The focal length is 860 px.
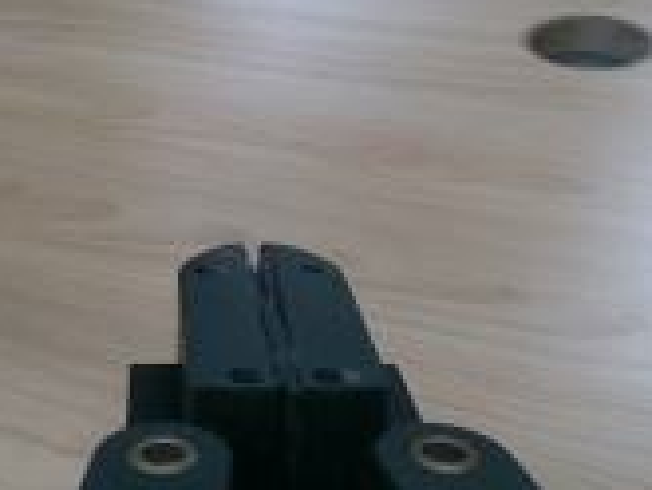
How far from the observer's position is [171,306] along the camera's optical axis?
252 millimetres

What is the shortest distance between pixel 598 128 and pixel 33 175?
0.203 meters

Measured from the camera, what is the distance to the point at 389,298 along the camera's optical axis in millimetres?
254

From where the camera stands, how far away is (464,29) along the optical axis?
0.386m

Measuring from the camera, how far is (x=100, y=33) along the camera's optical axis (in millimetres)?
402

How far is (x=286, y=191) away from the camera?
296 mm

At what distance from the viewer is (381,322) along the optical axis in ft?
0.806

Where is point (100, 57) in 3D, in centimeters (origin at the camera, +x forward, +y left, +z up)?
(38.2, 10.3, 8.6)

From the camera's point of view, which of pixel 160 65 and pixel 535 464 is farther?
pixel 160 65

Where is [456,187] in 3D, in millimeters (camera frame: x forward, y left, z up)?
(295, -41, 19)

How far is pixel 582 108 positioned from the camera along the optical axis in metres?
0.331

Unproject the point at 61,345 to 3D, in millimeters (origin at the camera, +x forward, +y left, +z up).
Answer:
(239, 76, -29)

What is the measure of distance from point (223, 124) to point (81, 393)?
140 mm

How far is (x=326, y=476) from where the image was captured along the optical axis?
8.1 centimetres

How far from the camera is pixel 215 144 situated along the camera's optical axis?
0.321m

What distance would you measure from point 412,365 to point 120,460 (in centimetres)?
16.8

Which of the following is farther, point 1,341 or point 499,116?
point 499,116

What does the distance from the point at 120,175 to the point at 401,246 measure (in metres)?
0.106

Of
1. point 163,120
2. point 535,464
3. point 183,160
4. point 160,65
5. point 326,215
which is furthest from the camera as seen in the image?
point 160,65

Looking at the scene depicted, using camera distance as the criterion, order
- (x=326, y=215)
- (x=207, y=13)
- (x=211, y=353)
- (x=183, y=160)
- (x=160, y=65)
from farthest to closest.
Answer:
(x=207, y=13)
(x=160, y=65)
(x=183, y=160)
(x=326, y=215)
(x=211, y=353)

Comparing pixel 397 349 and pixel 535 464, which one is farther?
pixel 397 349

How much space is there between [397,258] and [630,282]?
0.211 feet

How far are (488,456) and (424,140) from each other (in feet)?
0.822
